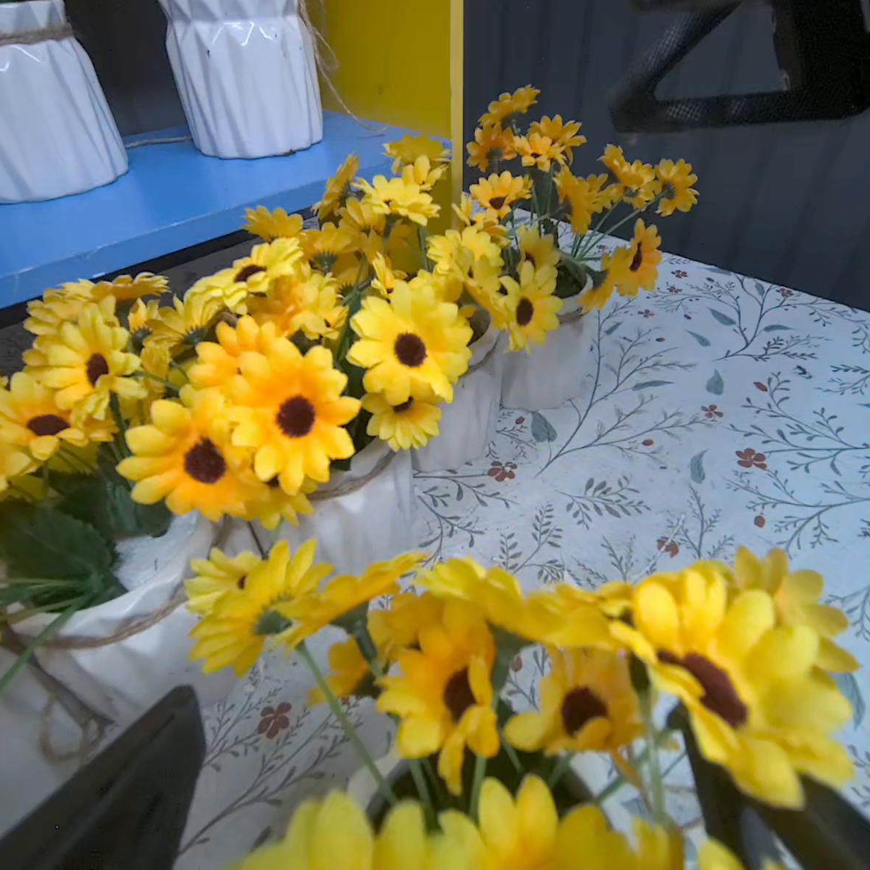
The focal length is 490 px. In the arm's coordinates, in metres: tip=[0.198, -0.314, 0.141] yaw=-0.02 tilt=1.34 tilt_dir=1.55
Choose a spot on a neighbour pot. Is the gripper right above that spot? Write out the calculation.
Neighbour pot: at (546, 376)
Where the gripper would land: (443, 869)
Offset right in the image ~ 0.071 m
Offset up in the image ~ 0.238 m
Image right, in the arm's axes = (cos(yaw), sin(yaw)) = (cos(-0.02), sin(-0.02)) = (1.000, -0.020)
Image up, in the arm's axes = (-sin(yaw), cos(yaw)) = (0.020, 1.000)
Move = offset right * image right + offset up * image up = 0.071 * (1.000, -0.020) + 0.238 * (0.020, 1.000) = (0.076, 0.237) m
Target = tip + move = (0.198, -0.314) + (0.076, 0.237) = (0.274, -0.077) m
Length of the move = sqrt(0.076**2 + 0.237**2) = 0.249 m
Lined up (within 0.02 m)? 0.249 >= 0.02, so no
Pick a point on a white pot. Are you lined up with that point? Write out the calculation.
White pot: at (238, 37)
Where the gripper would land: (443, 869)
Offset right in the image ~ -0.117 m
Offset up in the image ~ 0.317 m
Image right, in the arm's axes = (cos(yaw), sin(yaw)) = (cos(-0.02), sin(-0.02)) = (1.000, -0.020)
Image up, in the arm's axes = (-sin(yaw), cos(yaw)) = (0.020, 1.000)
Move = offset right * image right + offset up * image up = -0.117 * (1.000, -0.020) + 0.317 * (0.020, 1.000) = (-0.111, 0.319) m
Target = tip + move = (0.198, -0.314) + (-0.111, 0.319) = (0.087, 0.005) m
Length of the move = sqrt((-0.111)**2 + 0.319**2) = 0.338 m
Lined up (within 0.02 m)? 0.338 >= 0.02, so no
